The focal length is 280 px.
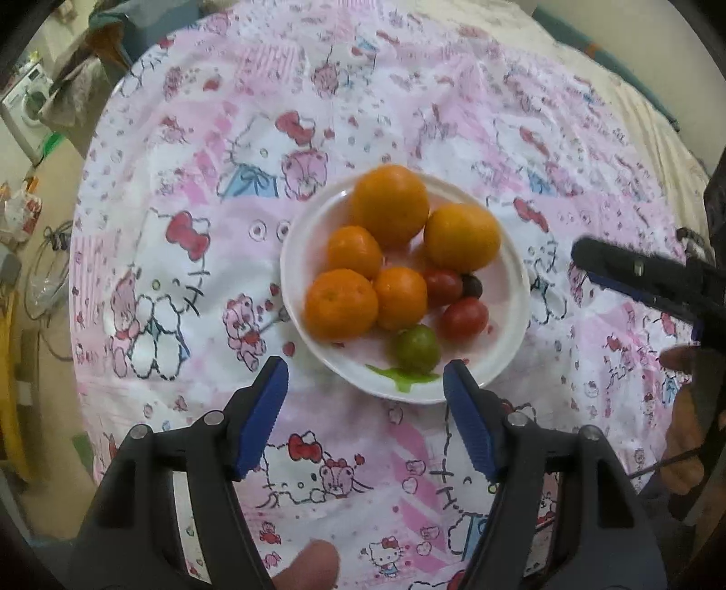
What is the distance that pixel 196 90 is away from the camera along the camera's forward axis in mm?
239

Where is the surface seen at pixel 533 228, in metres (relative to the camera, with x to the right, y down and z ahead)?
(0.169, -0.063, 0.240)

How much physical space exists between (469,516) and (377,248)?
0.217 meters

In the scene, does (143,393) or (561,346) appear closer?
(143,393)

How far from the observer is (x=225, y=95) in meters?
0.253

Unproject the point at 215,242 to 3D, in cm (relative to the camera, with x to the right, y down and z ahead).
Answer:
(-11.4, -3.8, 19.1)

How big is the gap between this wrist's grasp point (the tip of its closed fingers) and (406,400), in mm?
49

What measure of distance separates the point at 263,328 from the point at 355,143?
0.643 ft

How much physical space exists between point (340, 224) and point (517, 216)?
0.175 meters

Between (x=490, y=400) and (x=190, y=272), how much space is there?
0.201 m

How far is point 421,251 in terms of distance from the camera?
0.760 feet

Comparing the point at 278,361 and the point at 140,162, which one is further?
the point at 140,162

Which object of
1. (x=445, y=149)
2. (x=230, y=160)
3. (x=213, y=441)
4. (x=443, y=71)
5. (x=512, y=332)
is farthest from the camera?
(x=443, y=71)

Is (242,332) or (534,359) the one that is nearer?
(242,332)

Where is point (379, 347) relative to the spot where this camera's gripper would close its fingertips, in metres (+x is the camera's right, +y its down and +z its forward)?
(0.010, 0.004, 0.063)

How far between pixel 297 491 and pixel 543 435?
162 millimetres

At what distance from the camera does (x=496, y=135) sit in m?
0.302

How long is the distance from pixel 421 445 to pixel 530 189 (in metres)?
0.288

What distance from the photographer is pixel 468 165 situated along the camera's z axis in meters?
0.267

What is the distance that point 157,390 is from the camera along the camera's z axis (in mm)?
147

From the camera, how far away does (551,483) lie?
0.154 m

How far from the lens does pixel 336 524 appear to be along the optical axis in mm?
144

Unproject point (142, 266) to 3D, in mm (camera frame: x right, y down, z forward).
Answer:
(-171, -19, 165)

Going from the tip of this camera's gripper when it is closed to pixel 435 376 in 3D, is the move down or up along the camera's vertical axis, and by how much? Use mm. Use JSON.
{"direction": "down", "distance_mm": 23}

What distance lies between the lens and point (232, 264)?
7.39 inches

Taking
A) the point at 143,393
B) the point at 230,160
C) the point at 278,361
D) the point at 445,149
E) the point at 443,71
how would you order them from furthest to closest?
the point at 443,71 → the point at 445,149 → the point at 230,160 → the point at 143,393 → the point at 278,361

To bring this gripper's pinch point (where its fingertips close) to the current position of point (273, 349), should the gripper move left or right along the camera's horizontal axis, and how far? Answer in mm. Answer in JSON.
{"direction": "left", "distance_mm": 61}
